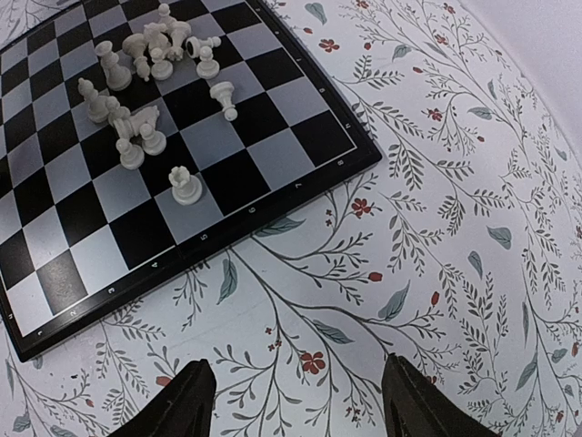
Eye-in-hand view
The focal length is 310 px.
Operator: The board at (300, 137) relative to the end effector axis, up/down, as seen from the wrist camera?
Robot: up: 5.1 centimeters
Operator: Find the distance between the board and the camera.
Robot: roughly 19.3 centimeters
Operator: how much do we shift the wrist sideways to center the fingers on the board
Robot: right: 0.4 centimeters
